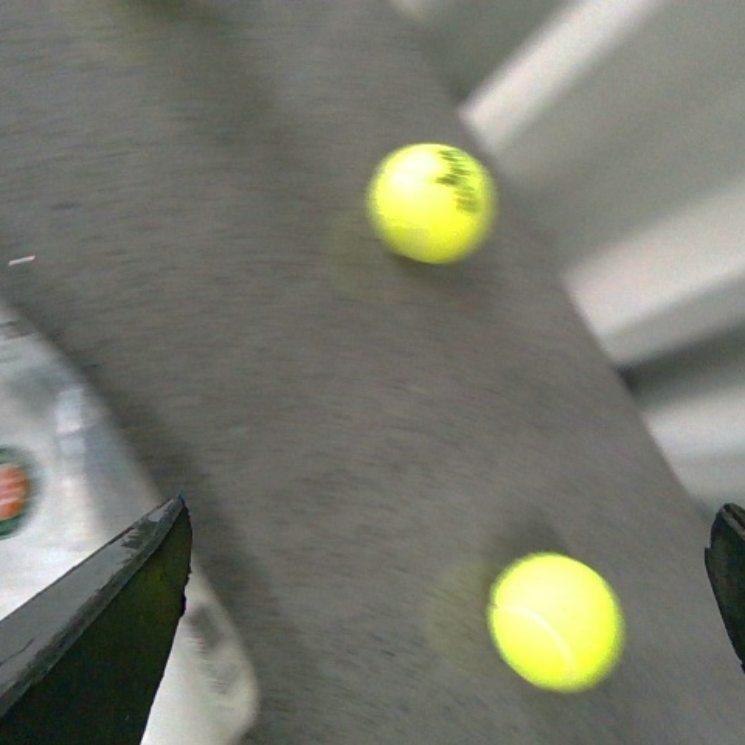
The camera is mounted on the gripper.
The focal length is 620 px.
**Question:** Hey, how wide's the tennis ball near (x=556, y=620)? (in centimetres) No need to be exact.
**Answer:** Edge to edge, the tennis ball near (x=556, y=620) spans 7 cm.

**Question:** Checking: how far is the tennis ball near (x=556, y=620) from my camera right now? (in centimetres) No need to be exact.
**Answer:** In this image, the depth of the tennis ball near (x=556, y=620) is roughly 30 cm.

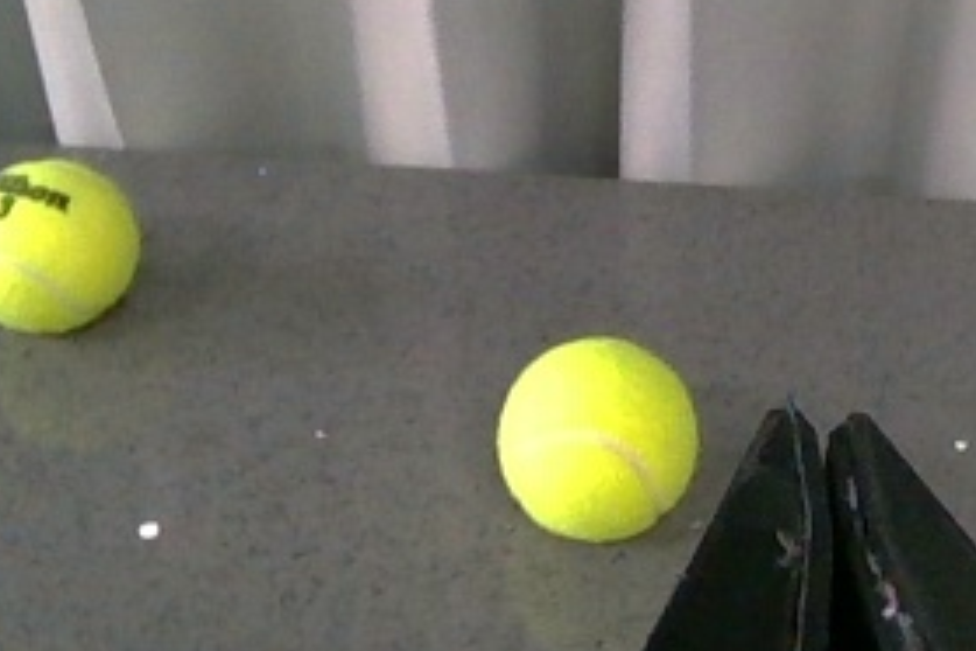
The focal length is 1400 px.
**Question:** Checking: how far is the tennis ball near (x=599, y=421) from my camera right now? (in centimetres) No need to be exact.
**Answer:** In this image, the depth of the tennis ball near (x=599, y=421) is roughly 45 cm.

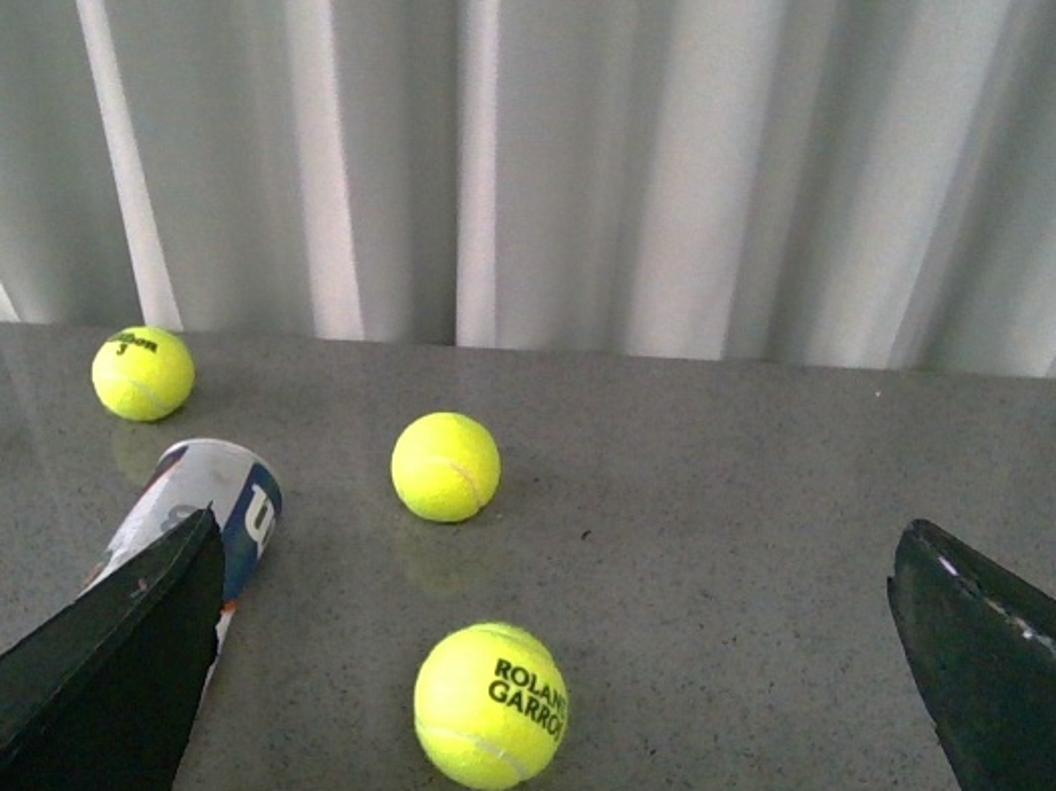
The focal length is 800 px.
**Question:** Checking: how far is the can from my camera right now? (in centimetres) No need to be exact.
**Answer:** In this image, the depth of the can is roughly 43 cm.

